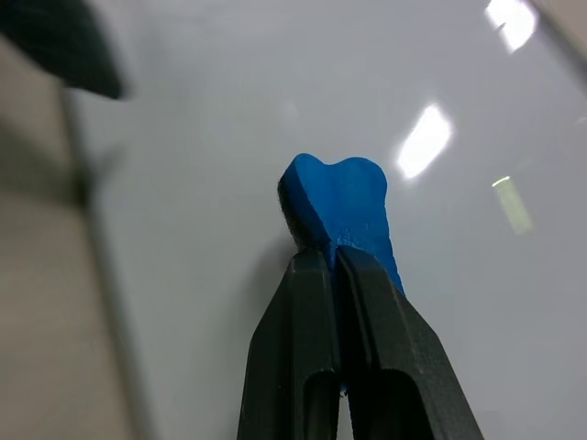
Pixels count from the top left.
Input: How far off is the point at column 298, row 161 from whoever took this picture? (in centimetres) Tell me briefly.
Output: The point at column 298, row 161 lies at roughly 11.3 cm from the camera.
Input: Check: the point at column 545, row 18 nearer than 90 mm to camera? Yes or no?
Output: no
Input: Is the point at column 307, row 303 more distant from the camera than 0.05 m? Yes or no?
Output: yes
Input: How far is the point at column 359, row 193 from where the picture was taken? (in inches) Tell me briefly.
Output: The range from the camera to the point at column 359, row 193 is 4.7 in.
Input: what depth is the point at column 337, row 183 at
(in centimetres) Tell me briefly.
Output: The point at column 337, row 183 sits 11.8 cm from the camera.
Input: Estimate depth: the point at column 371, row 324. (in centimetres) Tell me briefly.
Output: Measured from the camera, the point at column 371, row 324 is 6.5 cm away.
